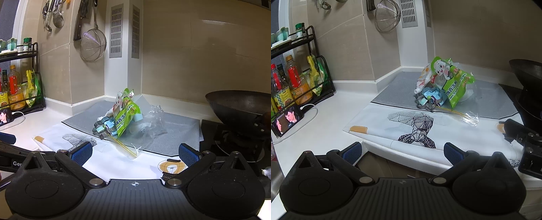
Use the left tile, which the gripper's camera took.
<question>Could you estimate how far the strainer at (92,45) is from the camera?</question>
<answer>approx. 0.535m</answer>
<question>What depth would a depth sensor at the camera report for the surface at (36,108)?</question>
<answer>approx. 0.625m</answer>
<question>What's the distance to the surface at (186,214) from the camera position?</question>
<answer>approx. 0.034m</answer>
<question>Is the distance from the camera to the surface at (77,56) greater than the distance to the white printed sheet at (108,160)?</question>
<answer>yes</answer>
